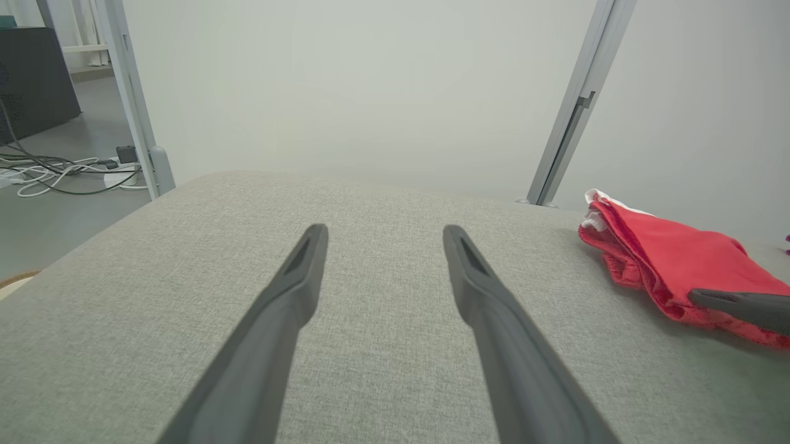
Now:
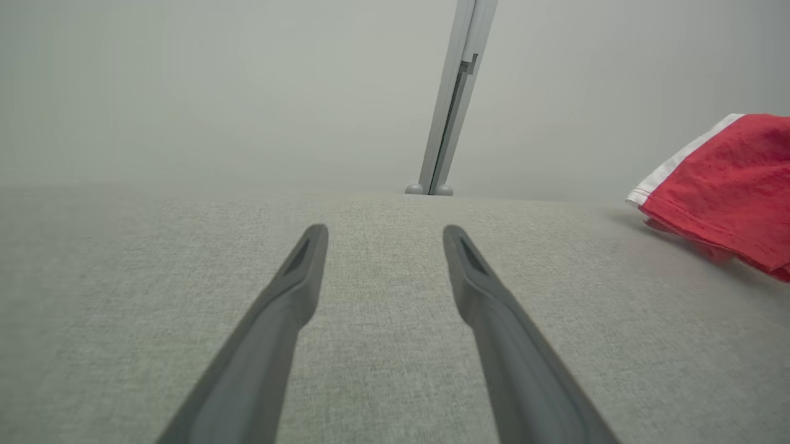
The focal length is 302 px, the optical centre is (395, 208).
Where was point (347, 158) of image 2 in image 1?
[468, 173]
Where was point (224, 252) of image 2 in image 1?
[420, 221]
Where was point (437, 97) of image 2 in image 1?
[554, 126]
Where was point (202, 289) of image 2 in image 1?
[417, 237]
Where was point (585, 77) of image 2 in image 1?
[704, 113]
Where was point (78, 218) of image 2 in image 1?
[333, 193]
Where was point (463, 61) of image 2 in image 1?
[580, 97]
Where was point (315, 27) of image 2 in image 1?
[459, 72]
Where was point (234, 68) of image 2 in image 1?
[396, 100]
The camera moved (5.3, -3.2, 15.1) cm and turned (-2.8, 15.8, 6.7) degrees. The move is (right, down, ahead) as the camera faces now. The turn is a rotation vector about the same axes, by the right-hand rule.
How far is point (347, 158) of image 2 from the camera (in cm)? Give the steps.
Match in image 1: (468, 173)
Lens distortion: small
Without the rotation = (468, 173) rotated by (2.8, -15.8, -6.7) degrees = (378, 156)
Shift in x = 378 - 347 = 31 px
Pixels from centre = 378 - 395 = -17 px
Depth = (focal length * move right - pixels from centre * move ahead) / shift = (302 * 5.3 - (-17) * 15.1) / 31 = (1600.6 - (-256.7)) / 31 = 1857.3 / 31 = 59.9 cm
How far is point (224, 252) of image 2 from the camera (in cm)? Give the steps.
Match in image 1: (420, 221)
Lens distortion: small
Without the rotation = (420, 221) rotated by (2.8, -15.8, -6.7) degrees = (337, 208)
Shift in x = 337 - 224 = 113 px
Pixels from centre = 337 - 395 = -58 px
Depth = (focal length * move right - pixels from centre * move ahead) / shift = (302 * 5.3 - (-58) * 15.1) / 113 = (1600.6 - (-875.8)) / 113 = 2476.4 / 113 = 21.9 cm
